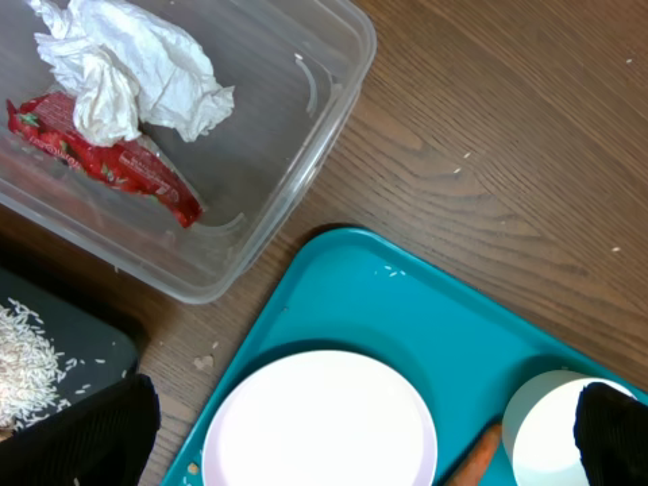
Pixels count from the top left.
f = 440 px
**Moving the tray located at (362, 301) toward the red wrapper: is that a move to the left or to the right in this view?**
left

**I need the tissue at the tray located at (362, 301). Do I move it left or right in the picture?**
right

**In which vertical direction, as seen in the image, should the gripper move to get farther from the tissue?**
down

